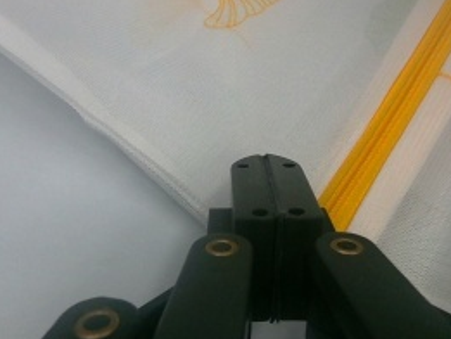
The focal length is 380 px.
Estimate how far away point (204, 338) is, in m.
0.052
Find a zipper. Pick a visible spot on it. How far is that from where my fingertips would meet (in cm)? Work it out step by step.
Where the fingertips would meet: pixel (272, 207), depth ≈ 11.2 cm
Zipper: pixel (400, 97), depth ≈ 12.8 cm
Forward = object depth - fingertip depth = 12.8 - 11.2 = 1.6 cm
Right of the fingertips ≈ 4.5 cm
Down from the fingertips ≈ -3.7 cm
Distance = √(forward² + right² + down²) = √(1.6² + 4.5² + (-3.7)²) = 6.0 cm
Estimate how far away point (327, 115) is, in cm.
12.5
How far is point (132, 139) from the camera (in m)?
0.119
